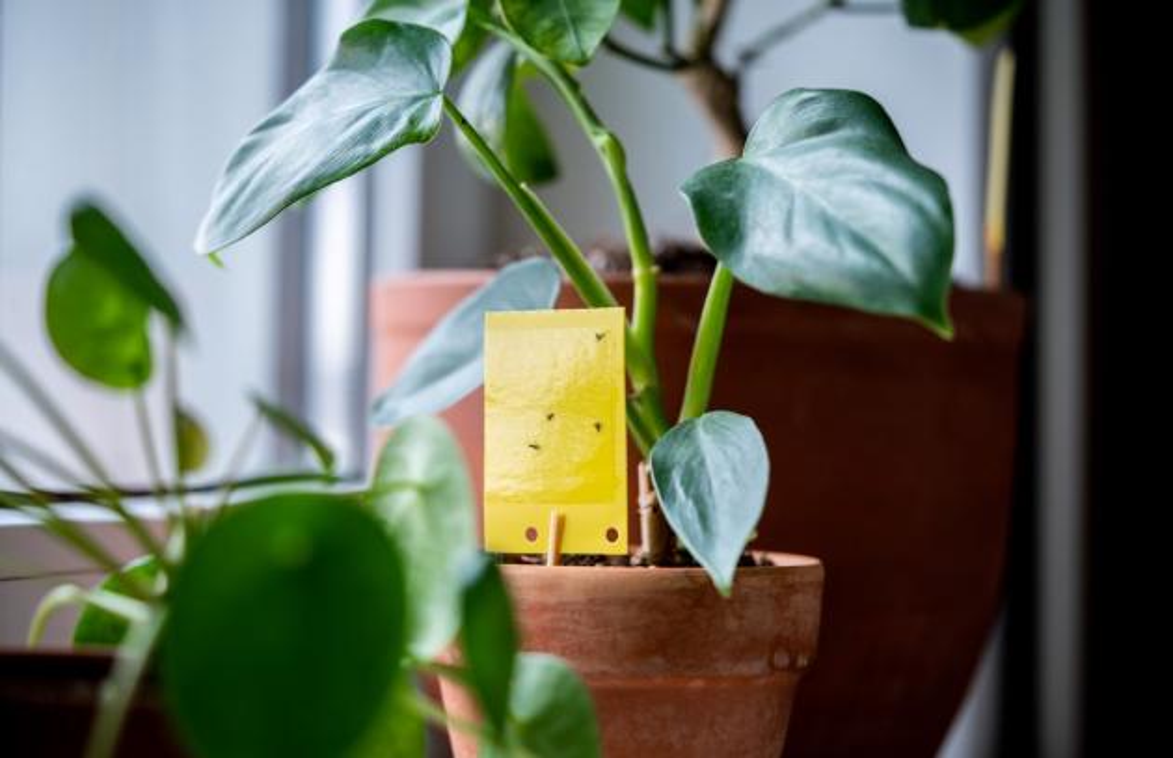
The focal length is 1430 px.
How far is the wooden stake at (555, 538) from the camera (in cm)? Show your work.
Endpoints: (556, 510), (552, 566)
Actual size: about 2.9 cm
Apparent size = sqrt((556 - 552)^2 + (566 - 510)^2) = 56 px
Depth = focal length * actual size / apparent size = 1430 * 2.9 / 56 = 74.1 cm
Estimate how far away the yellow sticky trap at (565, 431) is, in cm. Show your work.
Endpoints: (560, 310), (560, 554)
Actual size: about 12.4 cm
Apparent size = 554 - 310 = 244 px
Depth = focal length * actual size / apparent size = 1430 * 12.4 / 244 = 72.7 cm
